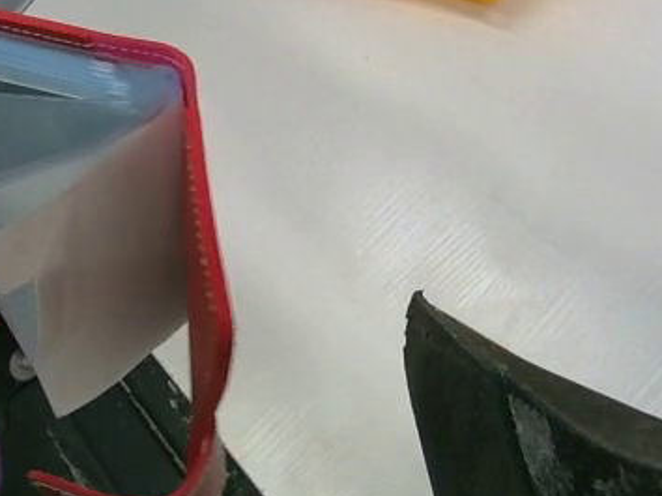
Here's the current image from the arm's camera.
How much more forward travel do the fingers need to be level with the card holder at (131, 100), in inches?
2.1 in in the pointing direction.
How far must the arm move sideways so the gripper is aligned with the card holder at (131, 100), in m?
0.015 m left, more or less.
